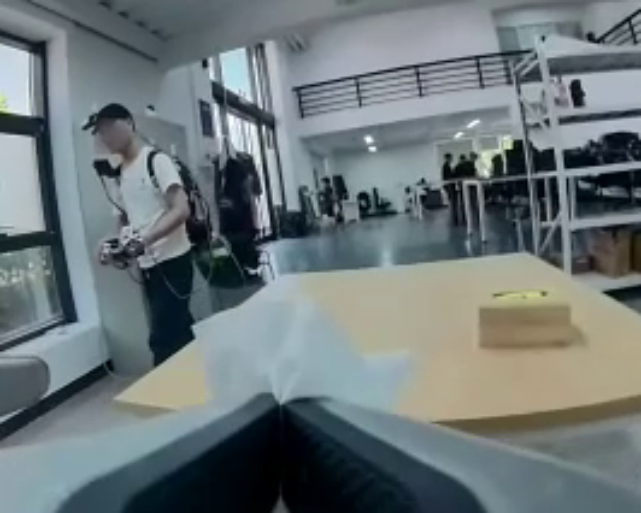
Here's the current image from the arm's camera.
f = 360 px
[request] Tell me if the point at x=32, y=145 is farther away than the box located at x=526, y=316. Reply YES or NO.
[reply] YES
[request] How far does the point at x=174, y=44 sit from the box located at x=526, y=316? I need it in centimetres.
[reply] 353.5
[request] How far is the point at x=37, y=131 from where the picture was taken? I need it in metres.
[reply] 1.969
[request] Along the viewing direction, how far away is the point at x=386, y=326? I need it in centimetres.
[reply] 84.5
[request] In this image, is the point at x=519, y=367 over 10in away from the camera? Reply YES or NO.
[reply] YES
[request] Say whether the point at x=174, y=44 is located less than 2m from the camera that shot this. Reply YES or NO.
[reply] NO
